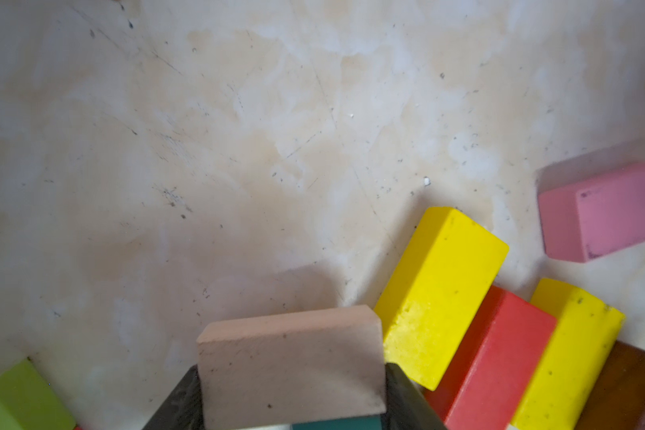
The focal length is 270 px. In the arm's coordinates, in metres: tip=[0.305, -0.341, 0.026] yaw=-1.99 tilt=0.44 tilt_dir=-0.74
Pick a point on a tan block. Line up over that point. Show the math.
Tan block: pixel (291, 352)
Going straight down, the gripper lands at: (289, 381)
Error right in the picture ≈ -0.001 m
Error up in the picture ≈ 0.017 m
Picture right, in the arm's axes = (cos(yaw), sin(yaw)) = (cos(-1.99), sin(-1.99)) = (-0.407, -0.913)
Picture up, in the arm's axes = (-sin(yaw), cos(yaw)) = (0.913, -0.407)
Move = error right * picture right + error up * picture up = -0.001 * (-0.407, -0.913) + 0.017 * (0.913, -0.407) = (0.016, -0.006) m
New position = tip + move = (0.305, -0.341) + (0.016, -0.006) = (0.321, -0.347) m
Distance to move = sqrt(0.016^2 + (-0.006)^2) = 0.017 m
Lined up already (within 0.02 m)? 0.017 < 0.02, so yes
